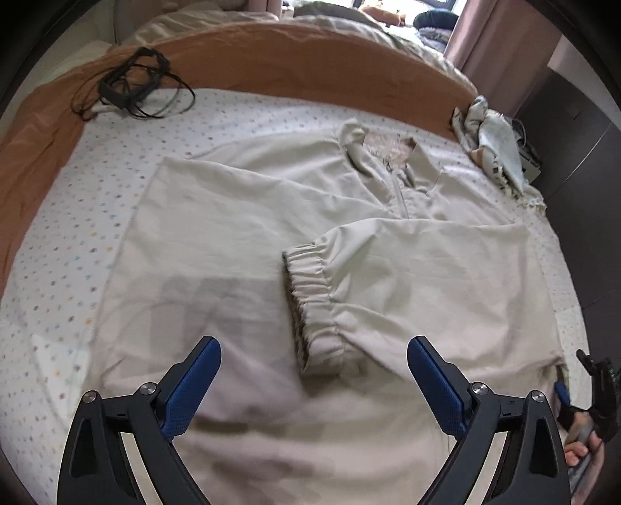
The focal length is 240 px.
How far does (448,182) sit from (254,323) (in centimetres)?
38.6

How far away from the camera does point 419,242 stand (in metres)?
0.276

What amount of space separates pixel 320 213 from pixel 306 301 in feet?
0.363

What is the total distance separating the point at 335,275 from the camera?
0.231 meters

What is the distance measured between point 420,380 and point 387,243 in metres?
0.191

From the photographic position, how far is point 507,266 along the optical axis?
301 millimetres

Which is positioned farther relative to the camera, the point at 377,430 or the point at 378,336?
the point at 378,336

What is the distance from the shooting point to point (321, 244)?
0.242 m

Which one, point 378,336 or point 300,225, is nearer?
point 378,336

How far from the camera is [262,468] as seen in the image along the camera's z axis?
135 millimetres

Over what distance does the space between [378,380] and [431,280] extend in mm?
133

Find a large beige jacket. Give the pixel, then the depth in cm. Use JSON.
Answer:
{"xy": [241, 234], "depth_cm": 23.5}

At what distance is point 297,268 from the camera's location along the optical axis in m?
0.220

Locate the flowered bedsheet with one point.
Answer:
[70,240]

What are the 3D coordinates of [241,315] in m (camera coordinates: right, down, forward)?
(-0.061, 0.039, 0.198)

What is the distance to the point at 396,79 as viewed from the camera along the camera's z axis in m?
0.427

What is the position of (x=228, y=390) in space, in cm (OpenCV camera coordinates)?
(-6.7, 9.6, 16.3)

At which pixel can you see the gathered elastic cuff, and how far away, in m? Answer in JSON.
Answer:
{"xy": [312, 299], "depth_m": 0.207}

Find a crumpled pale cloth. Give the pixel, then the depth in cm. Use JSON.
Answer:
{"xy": [493, 143], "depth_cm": 44.0}

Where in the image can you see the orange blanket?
[272, 57]

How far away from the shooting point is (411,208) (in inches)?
11.98

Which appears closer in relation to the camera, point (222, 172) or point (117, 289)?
point (117, 289)
